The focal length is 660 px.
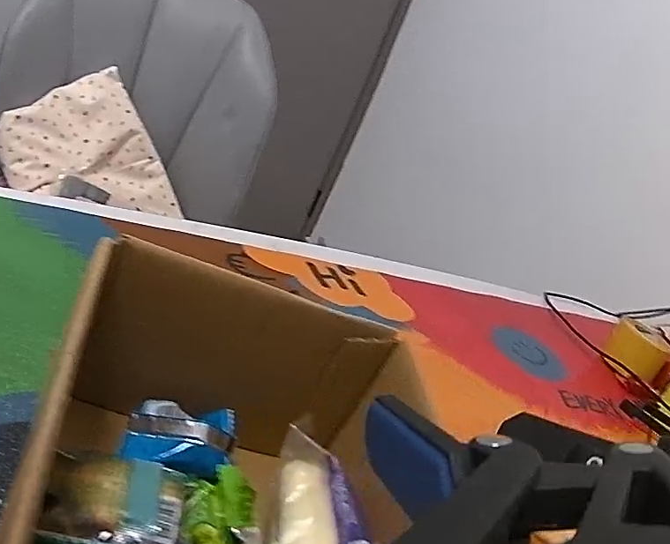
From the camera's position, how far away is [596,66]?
4.331 feet

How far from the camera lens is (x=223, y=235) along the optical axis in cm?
57.6

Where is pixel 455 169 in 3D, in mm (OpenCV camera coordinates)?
(325, -265, 1716)

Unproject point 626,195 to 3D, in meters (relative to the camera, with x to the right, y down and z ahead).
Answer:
(0.591, -0.143, 1.218)

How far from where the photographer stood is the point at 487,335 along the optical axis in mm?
641

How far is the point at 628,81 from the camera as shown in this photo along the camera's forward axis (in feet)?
4.061

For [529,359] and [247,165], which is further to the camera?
[247,165]

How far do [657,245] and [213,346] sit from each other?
3.518 feet

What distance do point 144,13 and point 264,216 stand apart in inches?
50.61

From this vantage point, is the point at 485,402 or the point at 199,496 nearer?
the point at 199,496

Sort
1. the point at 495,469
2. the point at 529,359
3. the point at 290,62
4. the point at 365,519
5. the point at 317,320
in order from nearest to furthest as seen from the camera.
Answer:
1. the point at 495,469
2. the point at 365,519
3. the point at 317,320
4. the point at 529,359
5. the point at 290,62

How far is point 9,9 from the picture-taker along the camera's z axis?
150.1 centimetres

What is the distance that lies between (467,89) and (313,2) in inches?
22.63

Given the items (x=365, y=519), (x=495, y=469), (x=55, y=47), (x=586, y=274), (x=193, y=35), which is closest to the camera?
(x=495, y=469)

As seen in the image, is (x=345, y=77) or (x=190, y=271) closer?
(x=190, y=271)

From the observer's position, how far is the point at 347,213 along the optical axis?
216.2 cm

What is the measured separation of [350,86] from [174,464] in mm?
1976

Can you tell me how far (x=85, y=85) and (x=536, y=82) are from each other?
3.423ft

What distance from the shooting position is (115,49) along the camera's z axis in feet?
3.281

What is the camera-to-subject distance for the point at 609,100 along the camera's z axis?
1.285 metres

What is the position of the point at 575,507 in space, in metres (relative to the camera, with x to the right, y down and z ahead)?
(0.039, 0.036, 0.095)

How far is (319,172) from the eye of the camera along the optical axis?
7.413 feet

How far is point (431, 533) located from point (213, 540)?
0.168 m
